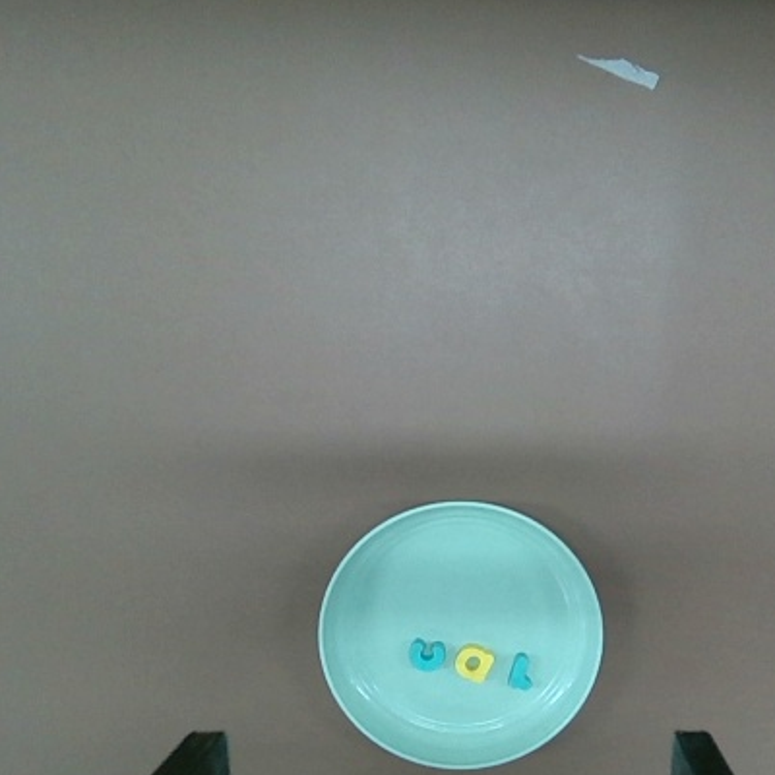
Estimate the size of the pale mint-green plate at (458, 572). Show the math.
Actual size ≈ 19.6 cm
Edges: (320, 635), (601, 635)
Apparent size = 601 - 320 = 281 px
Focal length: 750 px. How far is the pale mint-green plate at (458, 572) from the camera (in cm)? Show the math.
Distance = focal length * actual size / apparent size = 750 * 19.6 / 281 = 52.3 cm
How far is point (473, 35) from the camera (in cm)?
48.1
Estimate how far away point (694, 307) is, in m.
0.515
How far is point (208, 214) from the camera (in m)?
0.496
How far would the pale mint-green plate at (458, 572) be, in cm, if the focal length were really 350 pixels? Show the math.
Distance = focal length * actual size / apparent size = 350 * 19.6 / 281 = 24.4 cm
